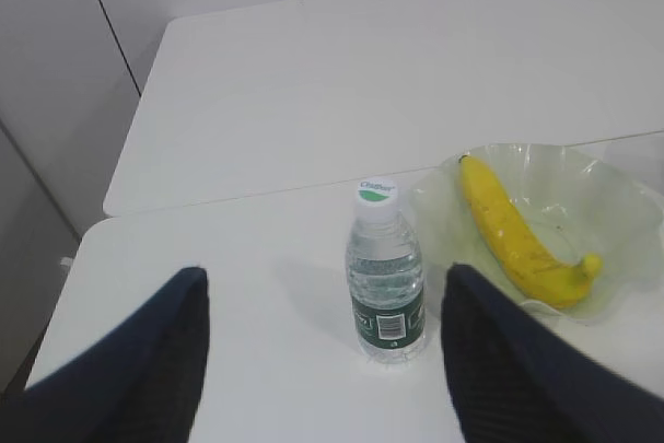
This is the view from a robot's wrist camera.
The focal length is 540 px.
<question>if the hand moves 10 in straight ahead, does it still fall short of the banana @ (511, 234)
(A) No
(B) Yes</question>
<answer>(B) Yes</answer>
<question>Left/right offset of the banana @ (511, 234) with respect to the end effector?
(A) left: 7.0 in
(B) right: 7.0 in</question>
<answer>(B) right: 7.0 in</answer>
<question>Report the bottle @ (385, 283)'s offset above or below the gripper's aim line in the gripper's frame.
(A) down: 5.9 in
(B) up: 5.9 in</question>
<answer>(A) down: 5.9 in</answer>
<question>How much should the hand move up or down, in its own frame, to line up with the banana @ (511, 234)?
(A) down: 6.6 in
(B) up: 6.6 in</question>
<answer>(A) down: 6.6 in</answer>
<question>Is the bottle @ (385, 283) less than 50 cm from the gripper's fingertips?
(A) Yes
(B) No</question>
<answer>(A) Yes</answer>
